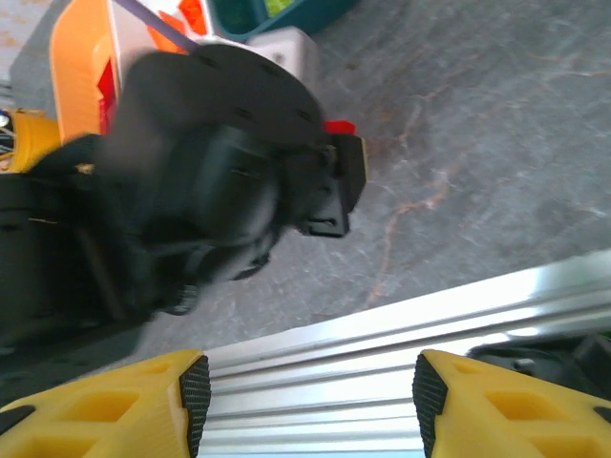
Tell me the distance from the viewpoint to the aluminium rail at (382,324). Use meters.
0.353 meters
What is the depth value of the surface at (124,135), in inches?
4.8 inches
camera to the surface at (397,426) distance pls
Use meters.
0.347 meters
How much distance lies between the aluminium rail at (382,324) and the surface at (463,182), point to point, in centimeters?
14.9 centimeters
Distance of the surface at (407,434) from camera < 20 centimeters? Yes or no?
no
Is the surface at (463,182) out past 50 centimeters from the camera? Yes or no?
no
